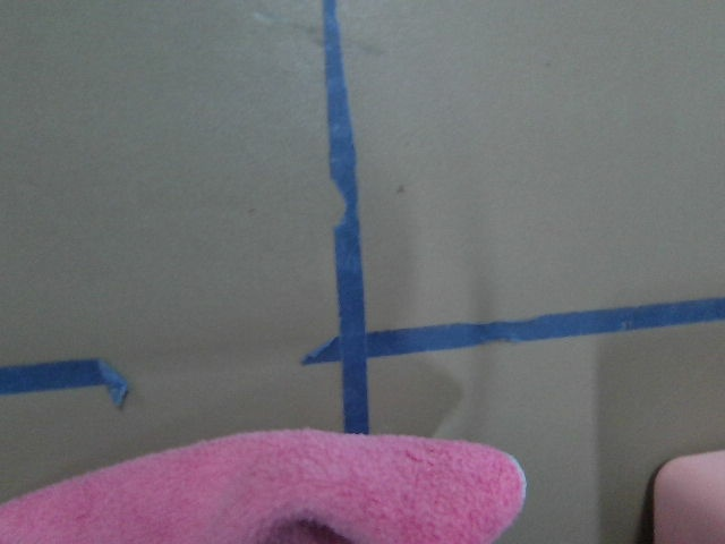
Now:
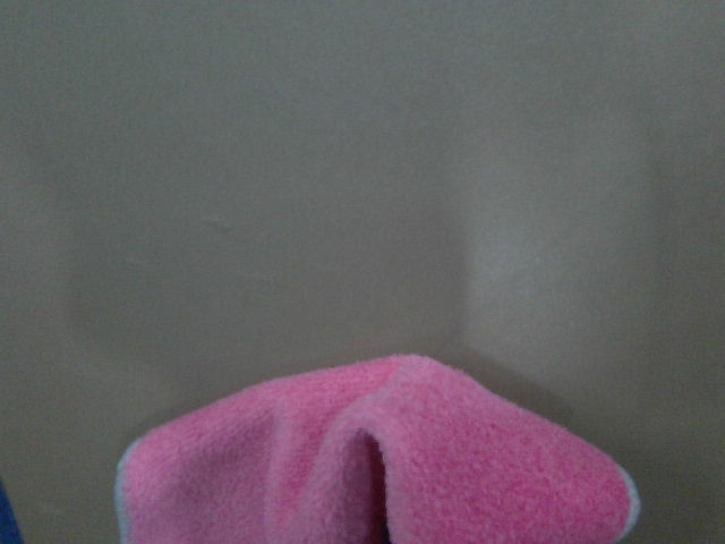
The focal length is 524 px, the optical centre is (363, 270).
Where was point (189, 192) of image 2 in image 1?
out of view
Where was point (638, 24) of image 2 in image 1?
out of view
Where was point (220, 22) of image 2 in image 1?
out of view
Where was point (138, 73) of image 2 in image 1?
out of view
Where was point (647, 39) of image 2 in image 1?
out of view
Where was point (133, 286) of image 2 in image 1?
out of view
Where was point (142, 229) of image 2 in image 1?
out of view
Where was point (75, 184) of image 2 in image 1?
out of view
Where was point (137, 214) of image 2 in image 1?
out of view
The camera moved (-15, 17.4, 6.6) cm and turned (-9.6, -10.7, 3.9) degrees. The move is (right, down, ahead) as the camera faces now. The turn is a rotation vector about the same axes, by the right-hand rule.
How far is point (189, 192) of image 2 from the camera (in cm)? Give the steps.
Same point in image 1: out of view, so can't triangulate
Estimated depth: about 16.9 cm
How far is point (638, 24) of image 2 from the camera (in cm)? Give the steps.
Same point in image 1: out of view, so can't triangulate
Estimated depth: about 15.5 cm
